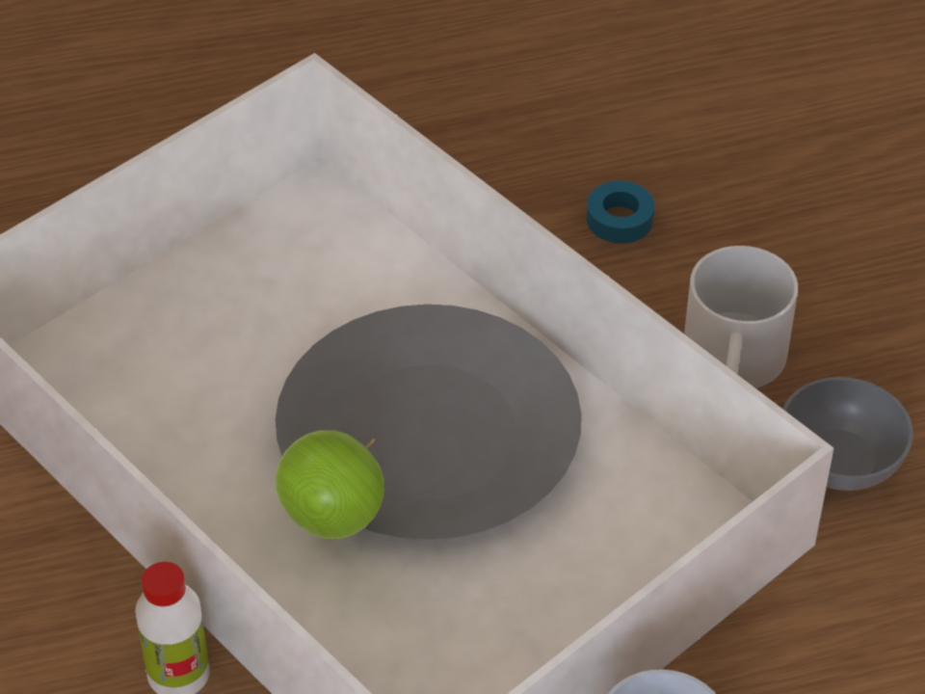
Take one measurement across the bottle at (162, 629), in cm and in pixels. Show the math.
Real size ≈ 4.6 cm
Endpoints: (139, 634), (202, 623)
Apparent size = √((202 − 139)² + (634 − 623)²) = 64 px
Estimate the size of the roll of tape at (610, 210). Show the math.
Real size ≈ 5.8 cm
Endpoints: (587, 209), (653, 214)
Apparent size = √((653 − 587)² + (214 − 209)²) = 66 px
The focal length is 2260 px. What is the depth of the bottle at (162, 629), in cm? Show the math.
Depth = focal length × real size / apparent size = 2260 × 4.6 / 64 = 162.4 cm
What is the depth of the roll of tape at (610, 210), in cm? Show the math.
Depth = focal length × real size / apparent size = 2260 × 5.8 / 66 = 198.6 cm
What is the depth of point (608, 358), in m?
1.846
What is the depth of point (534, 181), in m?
2.036
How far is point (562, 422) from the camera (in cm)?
182.2
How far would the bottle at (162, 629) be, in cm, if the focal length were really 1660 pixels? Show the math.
Depth = focal length × real size / apparent size = 1660 × 4.6 / 64 = 119.3 cm
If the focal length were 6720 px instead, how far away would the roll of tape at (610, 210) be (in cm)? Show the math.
Depth = focal length × real size / apparent size = 6720 × 5.8 / 66 = 590.5 cm
